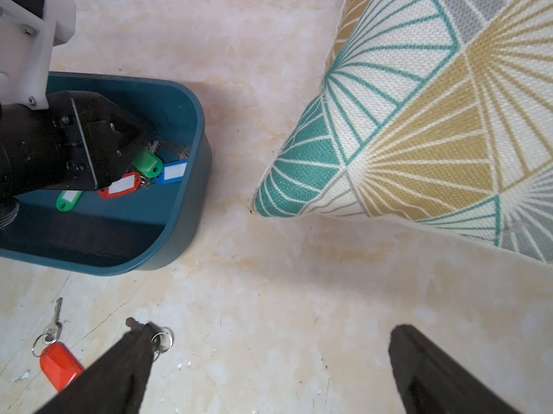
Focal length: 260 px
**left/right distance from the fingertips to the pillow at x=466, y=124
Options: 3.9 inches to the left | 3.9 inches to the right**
3.9 inches to the right

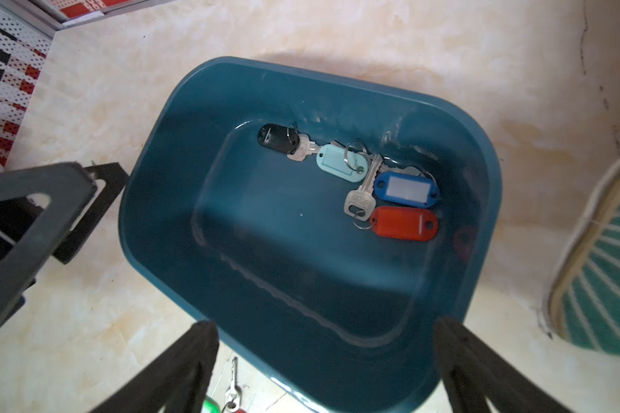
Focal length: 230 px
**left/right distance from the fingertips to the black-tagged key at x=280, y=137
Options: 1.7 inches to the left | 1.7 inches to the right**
1.7 inches to the left

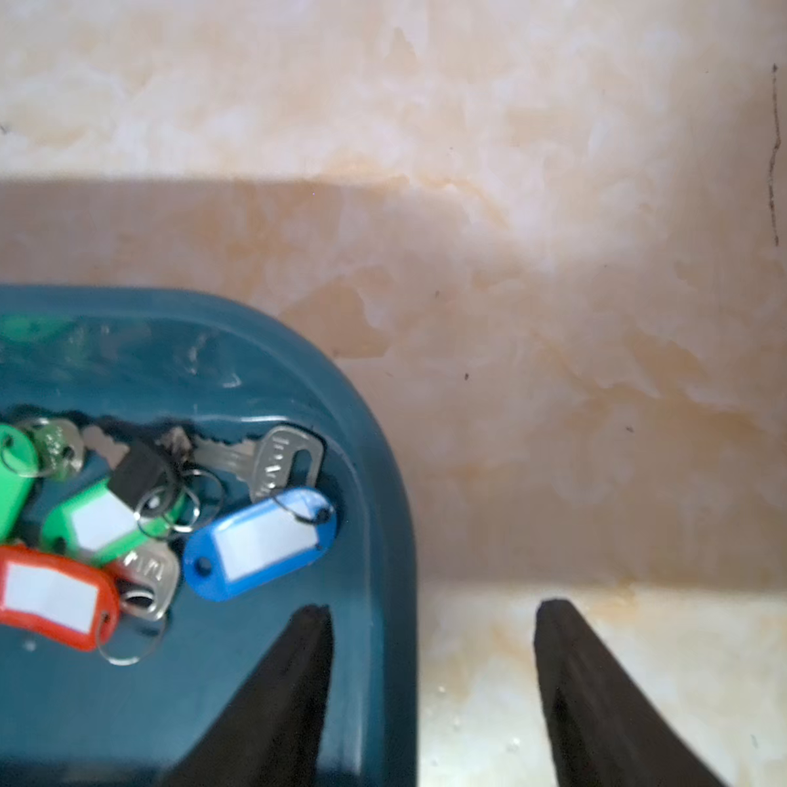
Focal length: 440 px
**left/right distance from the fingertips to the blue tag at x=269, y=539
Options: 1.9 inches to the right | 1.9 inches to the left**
1.9 inches to the left

